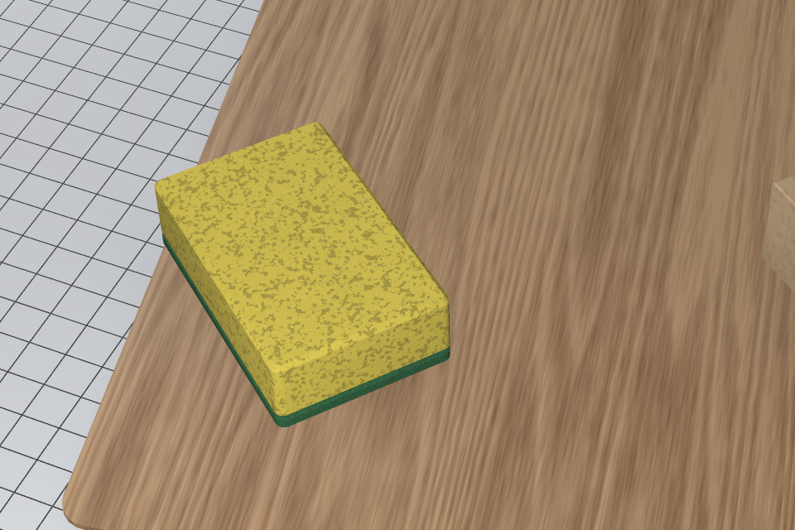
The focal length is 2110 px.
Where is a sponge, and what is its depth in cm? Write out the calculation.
Location: (303, 273)
Edges: (215, 324), (389, 216)
Apparent span = √((389 - 215)² + (324 - 216)²) = 205 px
Actual span ≈ 8.0 cm
Distance from the camera = focal length × actual span / apparent span = 2110 × 8.0 / 205 = 82.3 cm
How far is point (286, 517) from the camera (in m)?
0.768
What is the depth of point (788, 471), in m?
0.776
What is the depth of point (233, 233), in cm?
81.8
